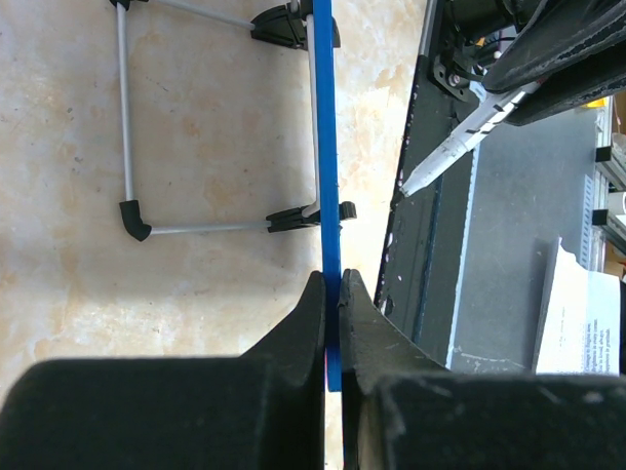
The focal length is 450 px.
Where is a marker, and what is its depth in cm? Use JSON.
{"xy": [497, 106], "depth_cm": 16.1}
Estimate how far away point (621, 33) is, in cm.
13.2
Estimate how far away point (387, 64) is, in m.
0.443
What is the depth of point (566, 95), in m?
0.152
